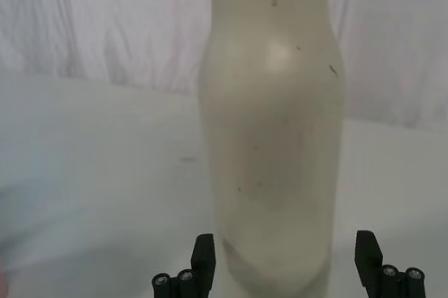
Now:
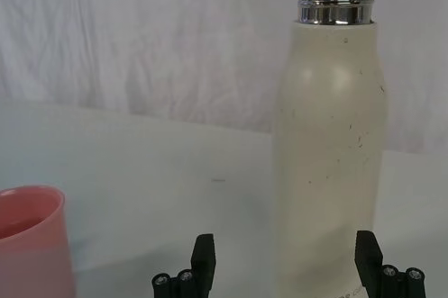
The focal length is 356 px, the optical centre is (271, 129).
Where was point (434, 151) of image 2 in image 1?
[433, 125]
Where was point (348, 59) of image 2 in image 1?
[283, 29]
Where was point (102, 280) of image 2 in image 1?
[38, 279]
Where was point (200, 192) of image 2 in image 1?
[165, 173]
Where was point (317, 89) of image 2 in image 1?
[243, 70]
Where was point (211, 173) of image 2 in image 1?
[181, 151]
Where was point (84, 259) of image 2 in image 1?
[24, 254]
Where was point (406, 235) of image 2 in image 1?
[388, 228]
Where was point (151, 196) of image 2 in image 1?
[112, 178]
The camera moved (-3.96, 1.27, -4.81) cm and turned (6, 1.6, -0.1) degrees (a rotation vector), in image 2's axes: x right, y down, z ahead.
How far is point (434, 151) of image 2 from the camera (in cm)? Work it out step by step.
Match in image 1: (433, 125)
Lens distortion: small
Corrected for the turn = (433, 125) rotated by (-6, -1.6, 0.1) degrees = (422, 162)
Parallax in x = 422 − 434 = -12 px
Pixels from centre = 422 − 271 = 151 px
Depth = (focal length × move right − pixels from centre × move ahead) / parallax = (356 × (-3.96) − 151 × (-4.81)) / (-12) = (-1409.76 − (-726.31)) / (-12) = -683.45 / (-12) = 57.0 cm
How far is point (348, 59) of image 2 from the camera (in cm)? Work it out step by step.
Match in image 1: (283, 29)
Lens distortion: small
Corrected for the turn = (283, 29) rotated by (-6, -1.6, 0.1) degrees = (273, 68)
Parallax in x = 273 − 348 = -75 px
Pixels from centre = 273 − 271 = 2 px
Depth = (focal length × move right − pixels from centre × move ahead) / parallax = (356 × (-3.96) − 2 × (-4.81)) / (-75) = (-1409.76 − (-9.62)) / (-75) = -1400.14 / (-75) = 18.7 cm
